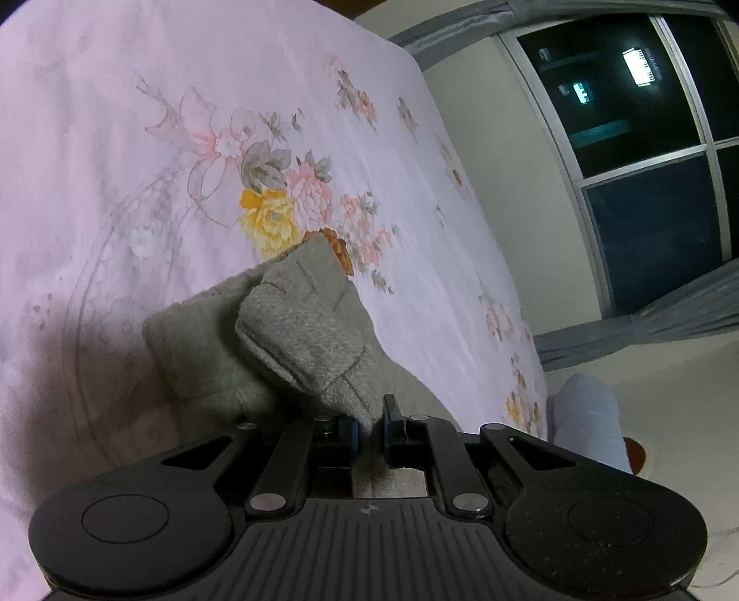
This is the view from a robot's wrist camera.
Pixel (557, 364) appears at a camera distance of 1673 millimetres.
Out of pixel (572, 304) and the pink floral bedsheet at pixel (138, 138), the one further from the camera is pixel (572, 304).
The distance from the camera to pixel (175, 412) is 136 millimetres.
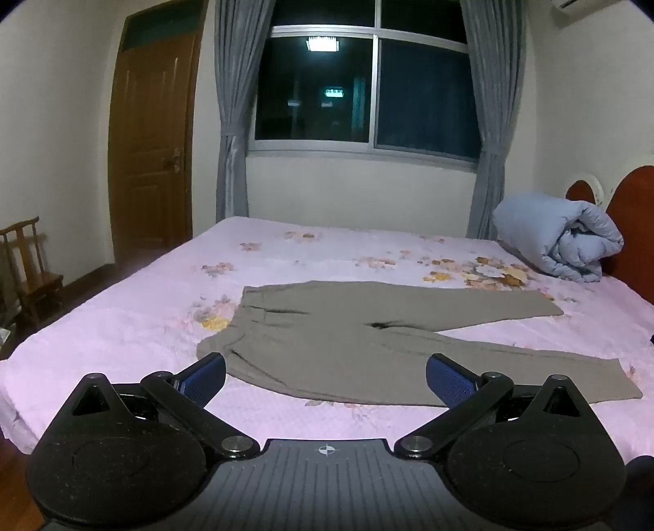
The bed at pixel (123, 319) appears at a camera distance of 545 millimetres.
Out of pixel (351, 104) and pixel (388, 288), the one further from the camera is pixel (351, 104).
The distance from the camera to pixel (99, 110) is 1614 millimetres.
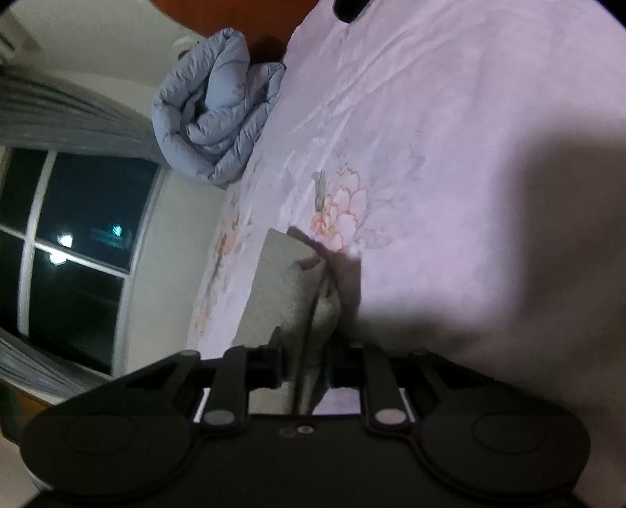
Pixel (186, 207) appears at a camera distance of 1628 millimetres.
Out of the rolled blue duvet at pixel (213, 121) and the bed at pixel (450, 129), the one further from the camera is the rolled blue duvet.
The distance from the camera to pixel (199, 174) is 726 millimetres.
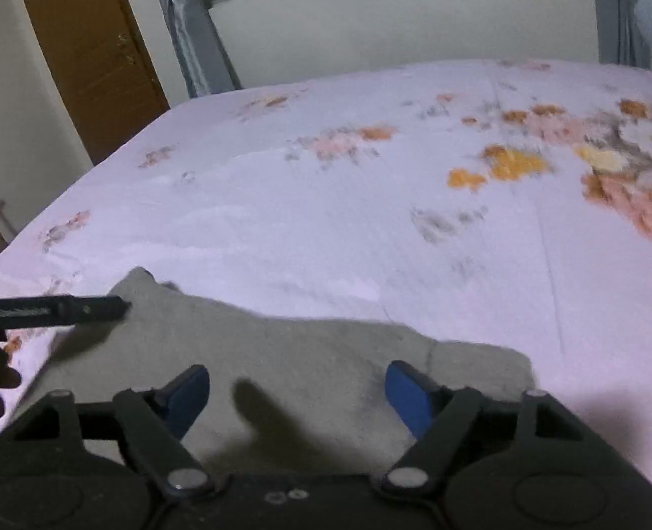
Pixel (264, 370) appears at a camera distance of 201 millimetres.
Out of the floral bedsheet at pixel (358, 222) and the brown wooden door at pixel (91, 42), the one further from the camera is the brown wooden door.
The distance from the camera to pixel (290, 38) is 1274 millimetres.
